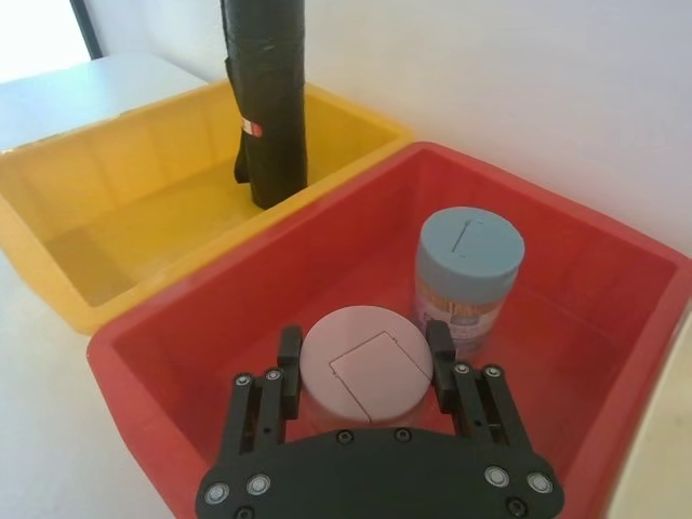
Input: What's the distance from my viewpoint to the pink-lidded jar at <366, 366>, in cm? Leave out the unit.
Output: 15.6
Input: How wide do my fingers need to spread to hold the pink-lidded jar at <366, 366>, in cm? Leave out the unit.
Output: 4.9
